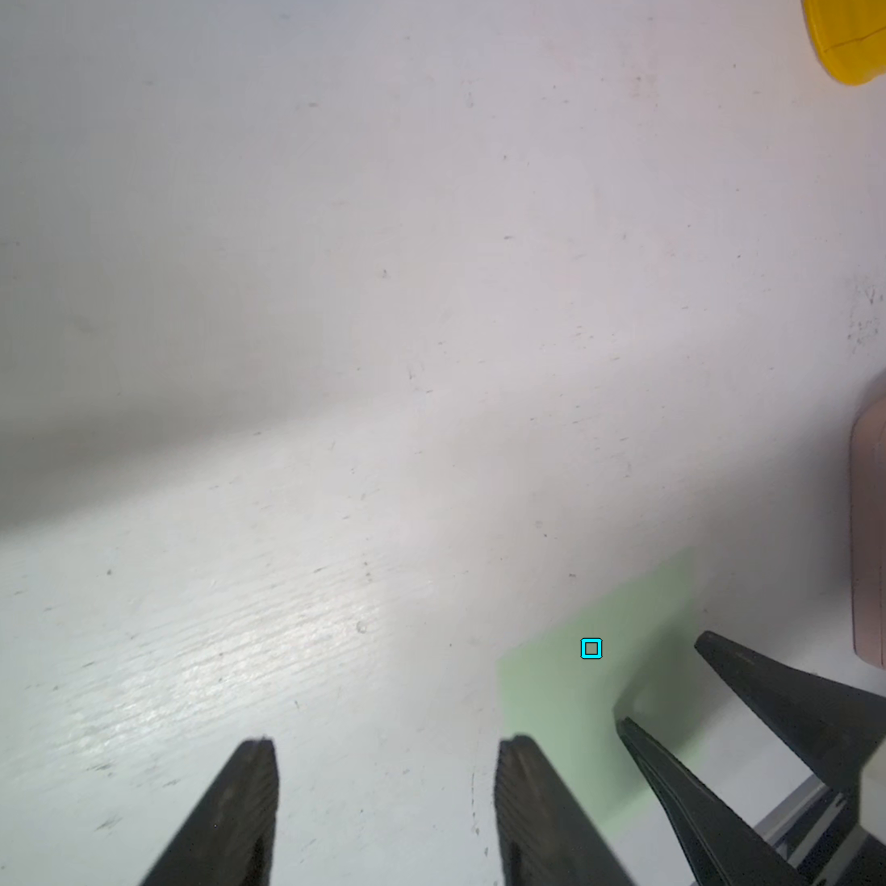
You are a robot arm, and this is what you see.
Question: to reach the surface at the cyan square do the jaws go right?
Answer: Yes

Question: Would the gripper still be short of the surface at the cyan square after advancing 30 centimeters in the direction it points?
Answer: No

